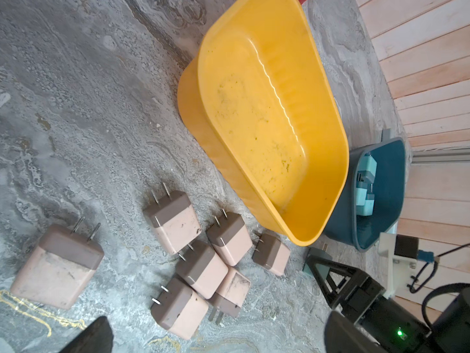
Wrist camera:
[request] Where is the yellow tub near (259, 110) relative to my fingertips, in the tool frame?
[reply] 53 mm right; 57 mm up; 235 mm forward
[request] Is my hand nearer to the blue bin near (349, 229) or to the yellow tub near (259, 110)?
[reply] the yellow tub
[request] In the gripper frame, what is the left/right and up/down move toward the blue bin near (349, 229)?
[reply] 210 mm right; 108 mm down
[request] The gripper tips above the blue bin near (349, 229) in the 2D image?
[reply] no
